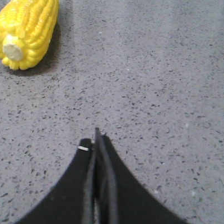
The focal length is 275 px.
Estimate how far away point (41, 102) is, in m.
0.21
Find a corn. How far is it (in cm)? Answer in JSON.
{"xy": [26, 24], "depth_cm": 22.6}
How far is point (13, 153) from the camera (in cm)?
17.3
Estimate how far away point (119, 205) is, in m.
0.07
